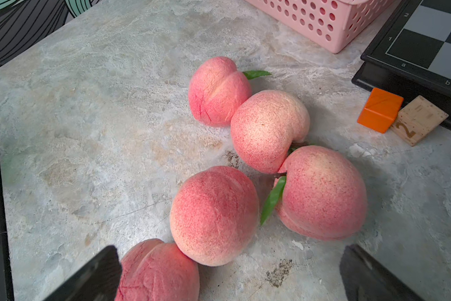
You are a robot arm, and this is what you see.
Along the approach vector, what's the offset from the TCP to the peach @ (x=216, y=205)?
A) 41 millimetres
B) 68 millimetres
B
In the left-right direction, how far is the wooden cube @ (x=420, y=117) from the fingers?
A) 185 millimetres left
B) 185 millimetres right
B
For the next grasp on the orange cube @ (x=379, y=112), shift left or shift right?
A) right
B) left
A
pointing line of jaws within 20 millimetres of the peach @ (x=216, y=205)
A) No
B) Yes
A
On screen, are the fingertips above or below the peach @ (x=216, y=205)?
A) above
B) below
B
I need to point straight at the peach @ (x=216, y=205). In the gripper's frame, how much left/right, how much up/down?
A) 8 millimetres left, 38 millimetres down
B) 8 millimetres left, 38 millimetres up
A
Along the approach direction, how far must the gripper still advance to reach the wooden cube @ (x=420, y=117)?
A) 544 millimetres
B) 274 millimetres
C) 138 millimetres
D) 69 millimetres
C
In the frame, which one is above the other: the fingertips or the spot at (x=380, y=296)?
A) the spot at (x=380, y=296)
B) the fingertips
B
